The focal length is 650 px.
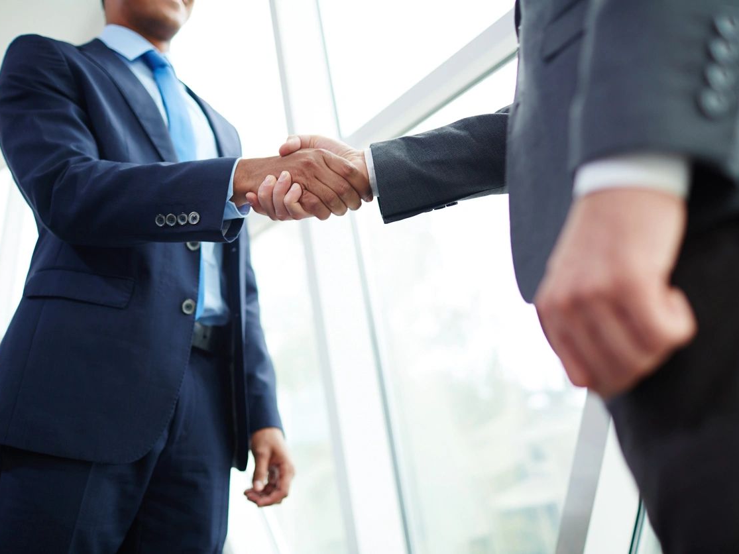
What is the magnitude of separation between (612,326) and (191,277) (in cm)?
100

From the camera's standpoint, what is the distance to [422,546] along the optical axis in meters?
2.16

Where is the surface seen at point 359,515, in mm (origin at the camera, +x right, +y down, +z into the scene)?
(-31, 750, 2035)

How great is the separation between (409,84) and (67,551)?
1.79m

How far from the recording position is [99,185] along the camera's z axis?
45.2 inches

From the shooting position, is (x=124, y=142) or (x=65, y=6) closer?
(x=124, y=142)

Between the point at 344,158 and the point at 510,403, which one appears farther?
the point at 510,403

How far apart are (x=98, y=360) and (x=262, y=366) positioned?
483mm

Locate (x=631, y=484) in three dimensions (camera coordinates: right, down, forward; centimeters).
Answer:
(54, 43, 135)

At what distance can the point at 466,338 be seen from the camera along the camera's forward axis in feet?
6.72

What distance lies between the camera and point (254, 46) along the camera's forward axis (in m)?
3.09

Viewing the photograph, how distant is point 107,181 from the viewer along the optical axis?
115 centimetres

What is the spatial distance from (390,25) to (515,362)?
133cm

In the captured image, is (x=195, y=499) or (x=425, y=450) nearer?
(x=195, y=499)

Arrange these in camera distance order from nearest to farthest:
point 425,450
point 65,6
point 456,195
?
point 456,195 → point 425,450 → point 65,6

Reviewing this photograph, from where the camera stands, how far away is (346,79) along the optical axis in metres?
2.60

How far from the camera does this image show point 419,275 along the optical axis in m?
2.26

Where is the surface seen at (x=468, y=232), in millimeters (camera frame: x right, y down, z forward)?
(314, -141, 2059)

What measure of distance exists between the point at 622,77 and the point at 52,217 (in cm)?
104

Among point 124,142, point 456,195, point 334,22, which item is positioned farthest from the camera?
point 334,22

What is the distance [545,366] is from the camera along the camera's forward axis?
1776mm

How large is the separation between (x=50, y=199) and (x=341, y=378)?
1201mm

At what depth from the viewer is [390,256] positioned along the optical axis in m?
2.40
